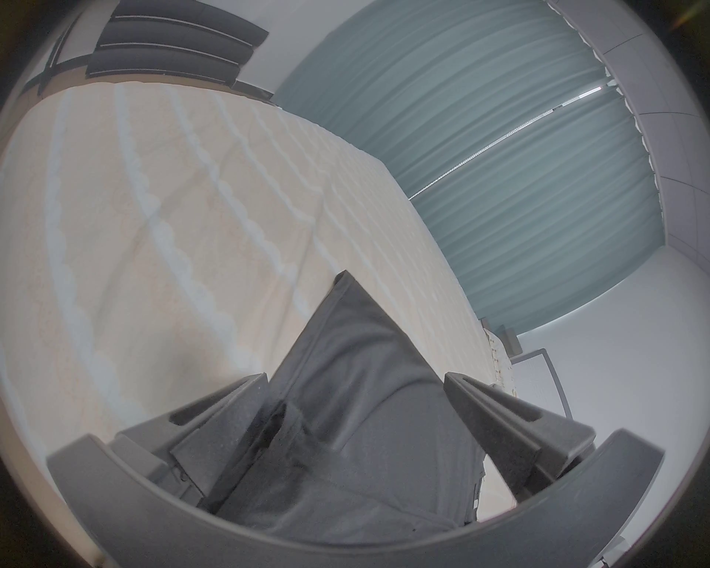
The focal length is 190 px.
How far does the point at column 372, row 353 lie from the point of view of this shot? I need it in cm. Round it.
21 cm
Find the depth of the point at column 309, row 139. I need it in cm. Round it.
38 cm
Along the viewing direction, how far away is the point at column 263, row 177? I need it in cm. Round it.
21 cm
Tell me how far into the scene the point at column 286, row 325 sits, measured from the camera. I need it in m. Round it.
0.16 m
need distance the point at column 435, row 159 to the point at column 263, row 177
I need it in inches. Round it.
58 in
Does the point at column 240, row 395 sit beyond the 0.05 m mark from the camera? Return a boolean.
true
